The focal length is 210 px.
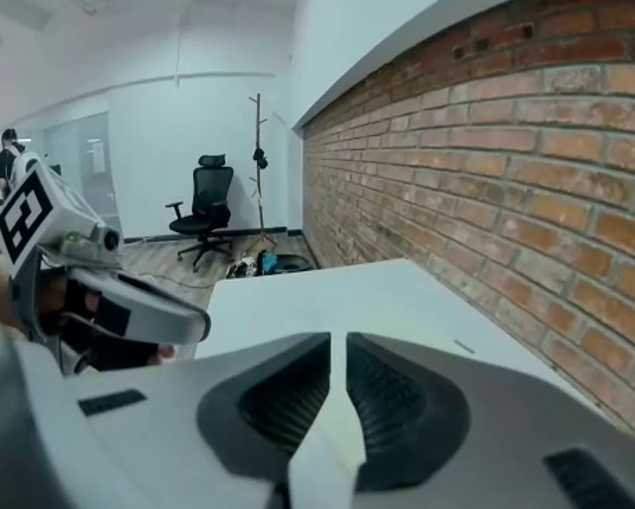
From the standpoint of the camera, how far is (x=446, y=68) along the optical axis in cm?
36.0

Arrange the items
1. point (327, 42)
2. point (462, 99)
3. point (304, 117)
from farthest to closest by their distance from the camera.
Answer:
1. point (304, 117)
2. point (327, 42)
3. point (462, 99)

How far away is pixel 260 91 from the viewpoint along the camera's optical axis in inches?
85.48

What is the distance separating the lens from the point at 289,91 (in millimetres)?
2252

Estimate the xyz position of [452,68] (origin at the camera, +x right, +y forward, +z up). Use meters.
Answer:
(0.345, 0.344, 0.468)

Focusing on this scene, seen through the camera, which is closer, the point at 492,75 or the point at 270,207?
the point at 492,75

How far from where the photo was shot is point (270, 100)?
2.253m

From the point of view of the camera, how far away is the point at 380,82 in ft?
2.195

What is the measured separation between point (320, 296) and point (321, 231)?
1.406 metres

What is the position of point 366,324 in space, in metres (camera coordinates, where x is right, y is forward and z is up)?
(0.097, 0.412, -0.144)

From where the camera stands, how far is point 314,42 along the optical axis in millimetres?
1005

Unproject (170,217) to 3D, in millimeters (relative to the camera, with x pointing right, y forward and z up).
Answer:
(-2015, 2516, 447)

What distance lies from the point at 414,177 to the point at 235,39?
3126 mm

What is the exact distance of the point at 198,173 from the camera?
2.218m

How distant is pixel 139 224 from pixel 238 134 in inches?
73.70

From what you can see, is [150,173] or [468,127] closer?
[468,127]

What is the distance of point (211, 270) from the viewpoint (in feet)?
6.740

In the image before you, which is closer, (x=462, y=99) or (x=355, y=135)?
(x=462, y=99)

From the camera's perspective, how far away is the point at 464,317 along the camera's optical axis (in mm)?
404

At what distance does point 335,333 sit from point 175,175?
115.71 inches

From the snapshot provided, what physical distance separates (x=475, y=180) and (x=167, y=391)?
1.838 feet

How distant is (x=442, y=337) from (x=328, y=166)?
55.02 inches

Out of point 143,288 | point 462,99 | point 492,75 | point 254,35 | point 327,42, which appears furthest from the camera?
point 254,35
